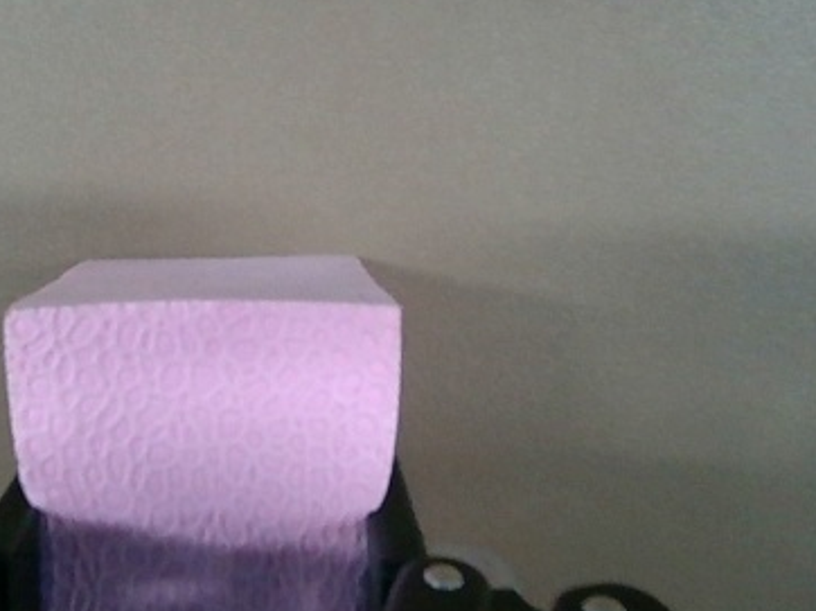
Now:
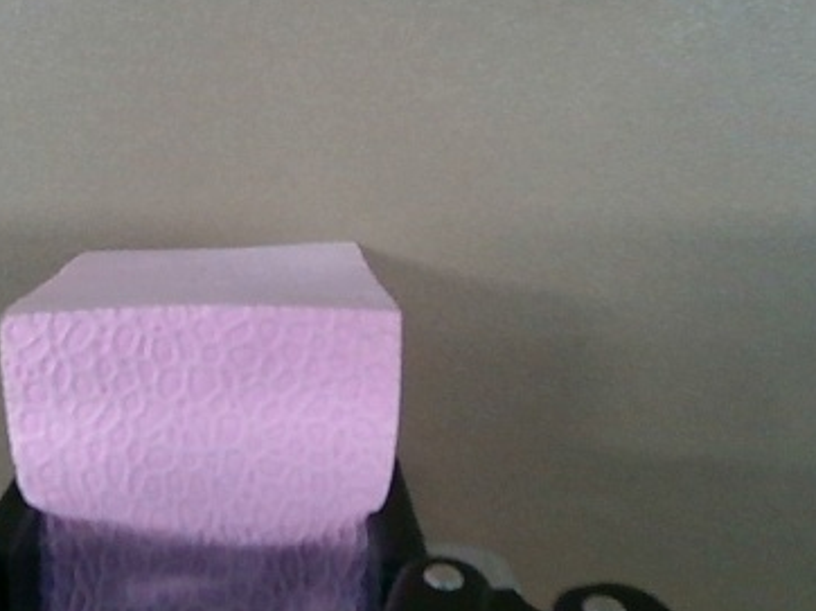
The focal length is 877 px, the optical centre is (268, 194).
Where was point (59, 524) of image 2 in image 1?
on the gripper
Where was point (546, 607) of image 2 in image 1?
on the gripper
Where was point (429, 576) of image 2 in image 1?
on the gripper
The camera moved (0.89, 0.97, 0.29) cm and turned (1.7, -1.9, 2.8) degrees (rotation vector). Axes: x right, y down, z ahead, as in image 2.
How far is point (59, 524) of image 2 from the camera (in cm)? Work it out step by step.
In image 1: it moves with the camera, so can't triangulate
Depth by eye ≈ 12.9 cm
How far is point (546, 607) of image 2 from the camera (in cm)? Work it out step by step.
In image 1: it moves with the camera, so can't triangulate
Depth by eye ≈ 19.3 cm
